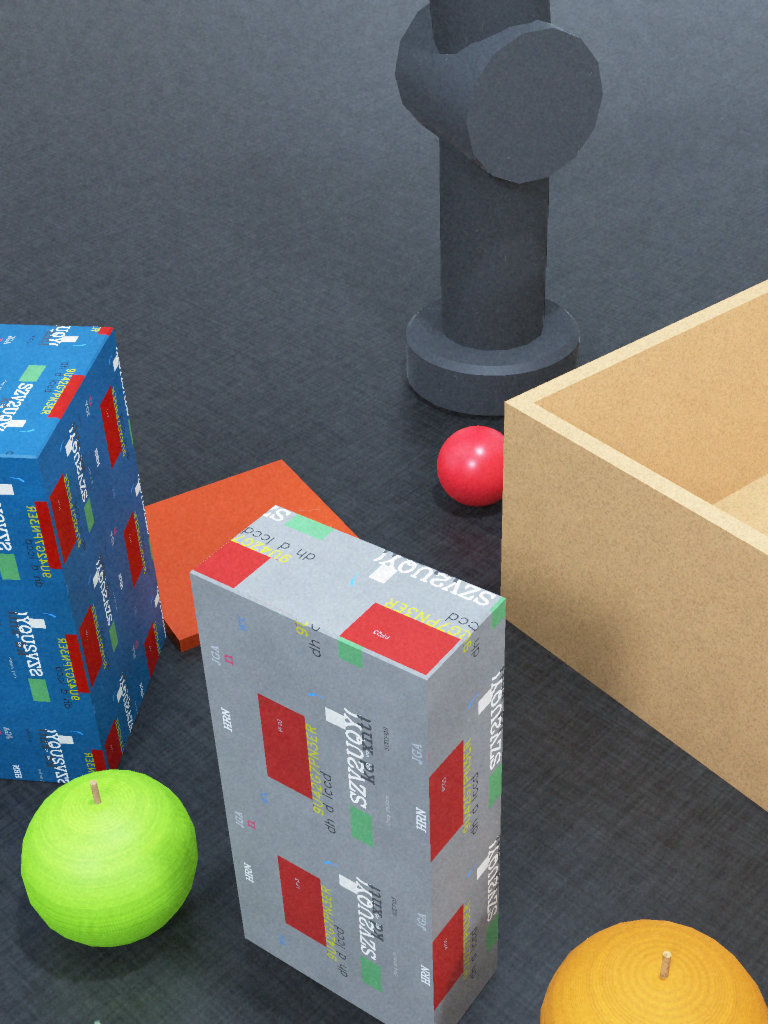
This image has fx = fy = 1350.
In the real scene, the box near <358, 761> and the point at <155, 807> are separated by 0.120 metres, point to point.
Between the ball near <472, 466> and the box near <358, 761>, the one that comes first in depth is the box.
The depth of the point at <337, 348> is 0.870 metres.
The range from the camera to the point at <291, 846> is 0.450 metres.
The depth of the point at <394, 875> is 0.421 metres.
